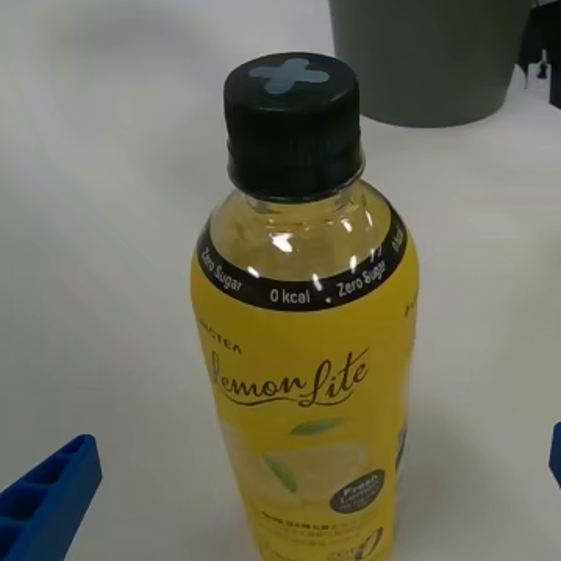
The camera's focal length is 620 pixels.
Accounting for perspective, the smaller of the black cap at x=283, y=127 and the bottle at x=303, y=303 is the black cap.
In the camera's frame, moving the bottle at x=303, y=303 to where the black cap at x=283, y=127 is takes 0.4cm left, 3.7cm up and 1.7cm back.
